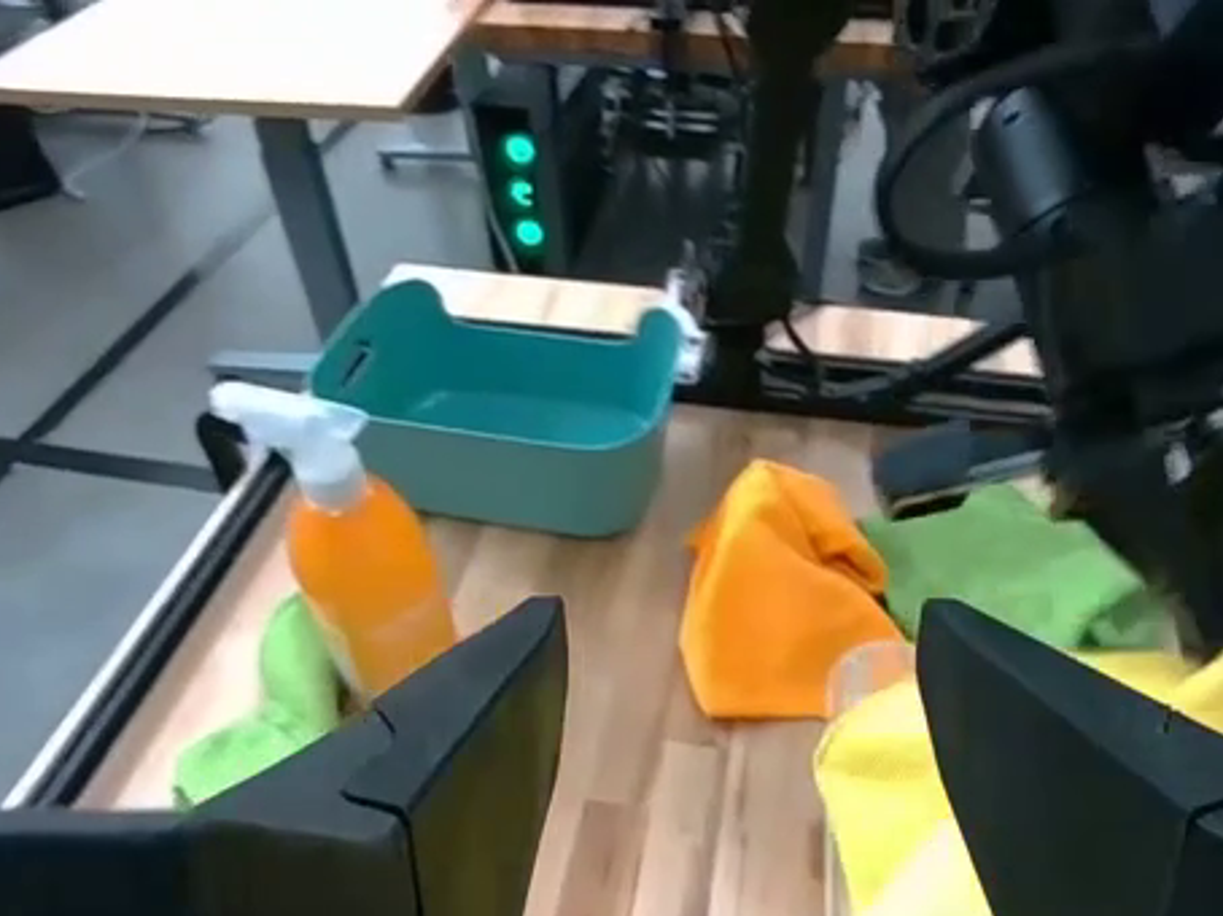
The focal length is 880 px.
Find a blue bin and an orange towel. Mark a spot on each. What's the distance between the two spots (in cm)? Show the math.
Blue bin: at (510, 472), depth ≈ 65.8 cm
Orange towel: at (790, 575), depth ≈ 60.9 cm
Offset across the image ≈ 21.7 cm
Depth offset = 65.8 - 60.9 = 4.9 cm
Distance = √(offset across the image² + depth offset²) = √(21.7² + 4.9²) = 22.2 cm
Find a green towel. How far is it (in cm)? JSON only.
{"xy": [1006, 561], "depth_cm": 68.0}
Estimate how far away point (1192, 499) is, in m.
0.27
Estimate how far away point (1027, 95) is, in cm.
29.2
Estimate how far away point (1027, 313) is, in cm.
29.7
